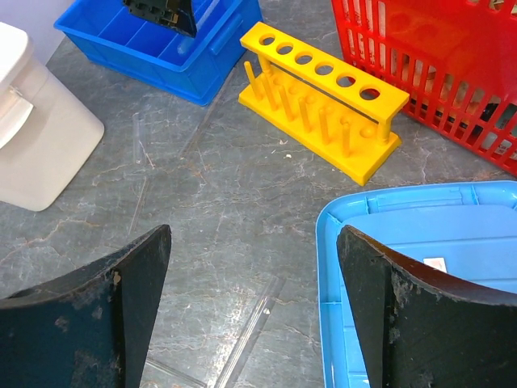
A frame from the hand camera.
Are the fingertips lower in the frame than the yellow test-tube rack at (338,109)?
yep
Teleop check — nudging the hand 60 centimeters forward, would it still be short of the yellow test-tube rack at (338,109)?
nope
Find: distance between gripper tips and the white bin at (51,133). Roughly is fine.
approx. 44 centimeters
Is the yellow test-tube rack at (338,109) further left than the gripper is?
nope
